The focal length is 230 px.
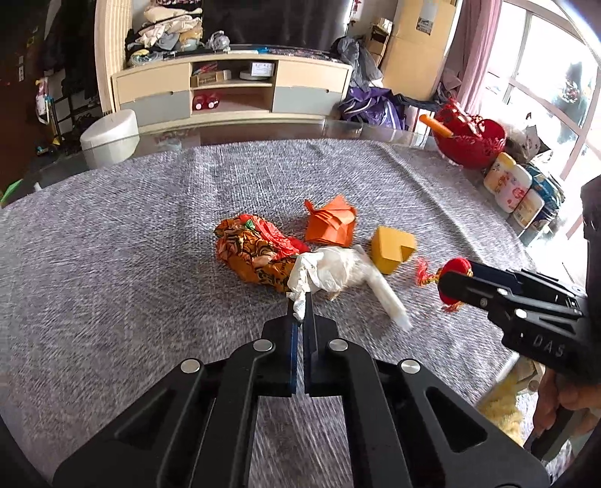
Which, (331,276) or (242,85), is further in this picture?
(242,85)

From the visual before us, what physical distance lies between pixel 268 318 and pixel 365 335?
0.234 feet

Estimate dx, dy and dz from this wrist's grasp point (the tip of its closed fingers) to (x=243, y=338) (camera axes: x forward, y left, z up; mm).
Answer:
(10, 38, -29)

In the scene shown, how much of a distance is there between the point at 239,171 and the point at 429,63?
1.898m

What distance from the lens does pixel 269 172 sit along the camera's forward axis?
27.0 centimetres

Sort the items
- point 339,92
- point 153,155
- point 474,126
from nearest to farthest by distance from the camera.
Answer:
point 153,155, point 474,126, point 339,92

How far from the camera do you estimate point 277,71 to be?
1.073 meters

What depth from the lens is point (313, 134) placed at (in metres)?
0.380

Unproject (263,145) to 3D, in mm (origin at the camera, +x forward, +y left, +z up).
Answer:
(311, 54, 139)

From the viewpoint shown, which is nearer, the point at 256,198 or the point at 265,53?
the point at 256,198

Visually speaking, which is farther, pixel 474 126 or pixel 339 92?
pixel 339 92

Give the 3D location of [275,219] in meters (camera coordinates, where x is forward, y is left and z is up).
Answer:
(0.219, 0.024, 0.021)

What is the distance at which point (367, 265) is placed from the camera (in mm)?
185

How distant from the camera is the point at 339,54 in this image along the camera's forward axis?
1278 mm

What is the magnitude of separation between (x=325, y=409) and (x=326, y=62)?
5.109 feet

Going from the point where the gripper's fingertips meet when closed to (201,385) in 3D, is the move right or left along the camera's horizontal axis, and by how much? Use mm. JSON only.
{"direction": "left", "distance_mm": 32}

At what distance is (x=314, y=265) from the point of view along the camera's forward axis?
0.135m

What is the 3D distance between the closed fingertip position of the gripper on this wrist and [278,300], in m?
0.038

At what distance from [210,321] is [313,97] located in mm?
1493

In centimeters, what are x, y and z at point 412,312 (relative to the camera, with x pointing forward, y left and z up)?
(17.4, -9.4, -6.0)

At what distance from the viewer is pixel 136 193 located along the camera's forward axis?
0.699 ft

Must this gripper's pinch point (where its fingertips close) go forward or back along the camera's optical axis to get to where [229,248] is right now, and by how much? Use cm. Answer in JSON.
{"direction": "forward", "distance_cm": 2.2}

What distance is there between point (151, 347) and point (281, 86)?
56.69 inches

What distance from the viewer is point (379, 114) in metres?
1.320

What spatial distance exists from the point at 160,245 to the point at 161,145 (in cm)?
22.0

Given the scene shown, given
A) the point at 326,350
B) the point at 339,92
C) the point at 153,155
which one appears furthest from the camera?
the point at 339,92

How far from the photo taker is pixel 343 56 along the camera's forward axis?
4.060 feet
